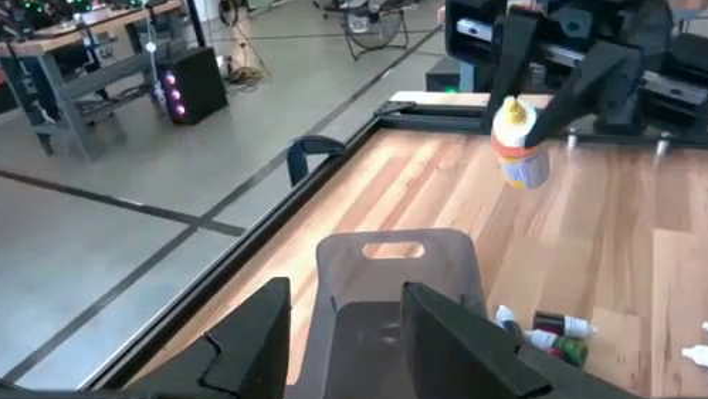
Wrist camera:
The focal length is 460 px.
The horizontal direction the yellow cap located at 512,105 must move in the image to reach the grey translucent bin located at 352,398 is left.
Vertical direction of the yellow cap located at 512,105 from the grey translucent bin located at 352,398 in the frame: up
